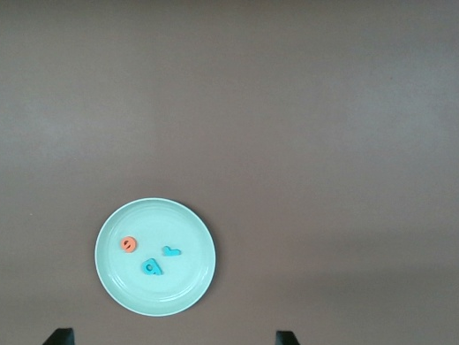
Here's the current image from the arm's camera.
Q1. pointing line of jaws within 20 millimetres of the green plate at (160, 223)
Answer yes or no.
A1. No.

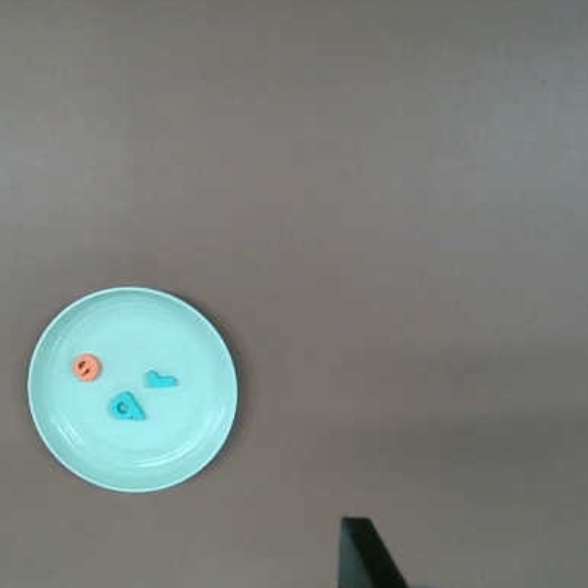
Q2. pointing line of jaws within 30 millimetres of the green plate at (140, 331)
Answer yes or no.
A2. No.

